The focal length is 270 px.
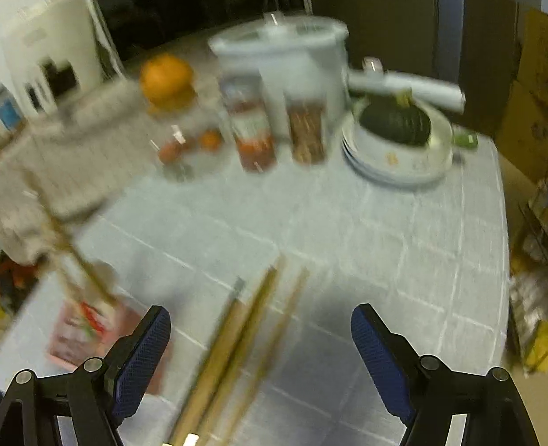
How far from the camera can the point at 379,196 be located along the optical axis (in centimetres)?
34.9

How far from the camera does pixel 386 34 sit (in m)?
0.536

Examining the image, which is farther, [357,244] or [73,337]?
[357,244]

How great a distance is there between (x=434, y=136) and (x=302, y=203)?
0.681ft

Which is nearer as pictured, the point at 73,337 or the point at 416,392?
the point at 416,392

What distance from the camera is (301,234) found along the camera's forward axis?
0.326 m

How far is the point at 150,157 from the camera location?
0.604m

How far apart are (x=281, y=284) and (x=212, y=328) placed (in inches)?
3.46

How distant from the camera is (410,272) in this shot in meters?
0.273

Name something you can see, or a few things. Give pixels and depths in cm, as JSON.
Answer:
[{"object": "pink holder", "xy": [83, 332], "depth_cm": 19.9}, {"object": "loose chopsticks", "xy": [234, 350], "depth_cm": 24.5}, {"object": "dark squash", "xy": [398, 132], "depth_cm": 29.9}, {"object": "white cooker", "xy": [287, 57], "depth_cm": 32.6}]

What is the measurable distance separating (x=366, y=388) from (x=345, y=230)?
182mm

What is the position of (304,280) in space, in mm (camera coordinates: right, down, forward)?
(33, 62, 288)

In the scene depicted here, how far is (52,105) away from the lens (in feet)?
1.259

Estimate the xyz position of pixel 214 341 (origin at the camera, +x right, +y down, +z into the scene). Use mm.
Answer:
(-59, 120, 253)

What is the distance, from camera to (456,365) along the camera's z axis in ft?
0.651

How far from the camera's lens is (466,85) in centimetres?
46.9

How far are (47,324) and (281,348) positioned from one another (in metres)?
0.345

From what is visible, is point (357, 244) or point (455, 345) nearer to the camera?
point (455, 345)
